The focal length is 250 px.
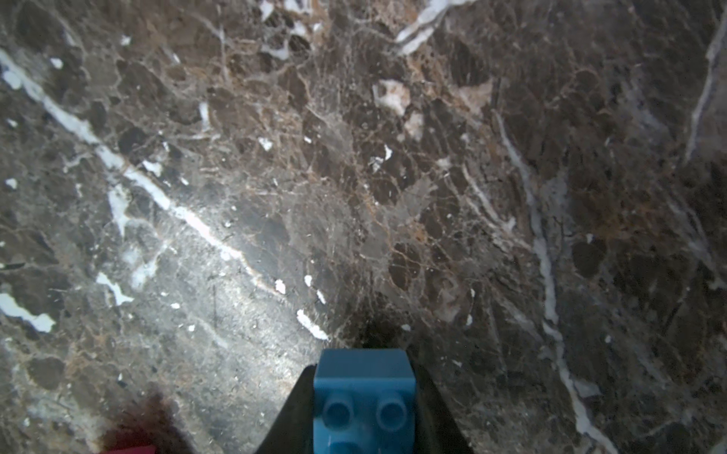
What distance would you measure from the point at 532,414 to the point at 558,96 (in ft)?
0.45

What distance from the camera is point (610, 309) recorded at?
0.12 m

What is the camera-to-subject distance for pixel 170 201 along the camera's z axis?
115mm

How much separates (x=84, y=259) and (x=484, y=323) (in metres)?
0.19

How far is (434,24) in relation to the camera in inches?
4.29

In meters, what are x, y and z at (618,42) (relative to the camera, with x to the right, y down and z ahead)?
(0.111, -0.077, 0.110)

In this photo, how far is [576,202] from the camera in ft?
0.38

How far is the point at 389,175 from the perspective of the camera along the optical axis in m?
0.11

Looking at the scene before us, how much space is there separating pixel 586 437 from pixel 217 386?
181 mm

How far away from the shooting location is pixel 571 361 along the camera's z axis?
0.397 feet

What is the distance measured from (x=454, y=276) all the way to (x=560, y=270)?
49mm

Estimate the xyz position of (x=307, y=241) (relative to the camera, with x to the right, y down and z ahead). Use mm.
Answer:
(-24, 4, 116)

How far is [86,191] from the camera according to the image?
0.11 meters

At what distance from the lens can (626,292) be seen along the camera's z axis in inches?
4.66

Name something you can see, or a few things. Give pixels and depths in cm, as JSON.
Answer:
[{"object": "blue brick", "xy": [364, 392], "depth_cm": 7.8}]
